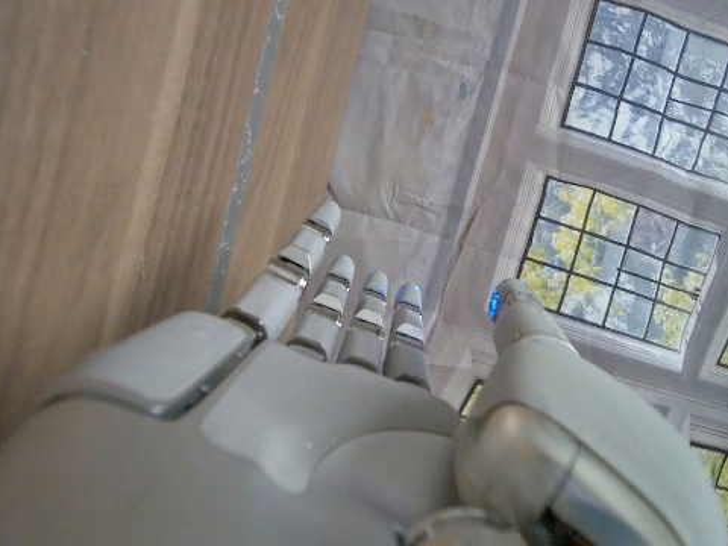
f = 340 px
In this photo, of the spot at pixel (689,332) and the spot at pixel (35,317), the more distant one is the spot at pixel (689,332).
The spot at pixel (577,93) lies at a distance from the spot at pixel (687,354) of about 37.5 cm.
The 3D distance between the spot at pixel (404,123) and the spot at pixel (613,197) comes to 30.1 cm.
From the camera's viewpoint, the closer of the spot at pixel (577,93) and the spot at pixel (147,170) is the spot at pixel (147,170).
